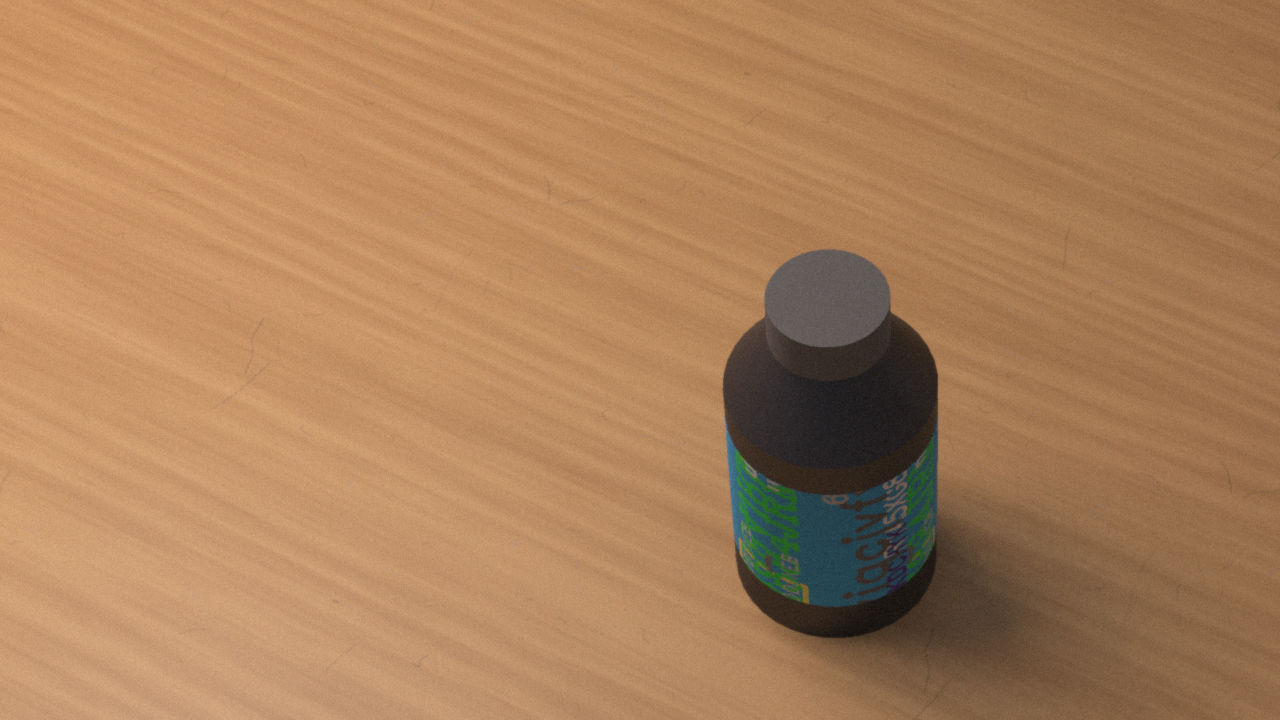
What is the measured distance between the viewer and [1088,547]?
0.836 m

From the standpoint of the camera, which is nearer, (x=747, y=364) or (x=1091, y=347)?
(x=747, y=364)

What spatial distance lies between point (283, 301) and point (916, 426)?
0.219 meters

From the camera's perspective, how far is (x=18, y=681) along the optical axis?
2.732 ft

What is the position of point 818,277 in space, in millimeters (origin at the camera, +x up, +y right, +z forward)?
(20, 43, 759)

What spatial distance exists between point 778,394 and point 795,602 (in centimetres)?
7.5

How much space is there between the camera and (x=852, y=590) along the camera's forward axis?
0.807m

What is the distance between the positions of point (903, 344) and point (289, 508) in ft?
0.618

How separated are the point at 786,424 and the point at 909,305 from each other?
0.135 metres

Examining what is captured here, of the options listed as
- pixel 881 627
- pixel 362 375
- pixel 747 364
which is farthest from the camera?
pixel 362 375

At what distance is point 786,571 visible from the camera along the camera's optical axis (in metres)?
0.805

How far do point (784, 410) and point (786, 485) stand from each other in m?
0.022

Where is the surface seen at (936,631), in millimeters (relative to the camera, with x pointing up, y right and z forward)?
(-70, 77, 823)

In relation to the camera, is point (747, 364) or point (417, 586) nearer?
point (747, 364)

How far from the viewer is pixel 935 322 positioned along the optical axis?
0.886 m

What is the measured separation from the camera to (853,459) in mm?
764

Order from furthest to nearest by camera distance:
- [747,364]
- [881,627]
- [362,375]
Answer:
[362,375]
[881,627]
[747,364]

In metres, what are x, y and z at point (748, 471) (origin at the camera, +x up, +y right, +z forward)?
(-0.027, 0.027, 0.783)

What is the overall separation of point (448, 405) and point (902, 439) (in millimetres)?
161

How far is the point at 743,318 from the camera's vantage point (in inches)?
35.08

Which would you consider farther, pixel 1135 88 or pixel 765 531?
pixel 1135 88

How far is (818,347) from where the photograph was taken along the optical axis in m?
0.747

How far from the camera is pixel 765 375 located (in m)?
0.766
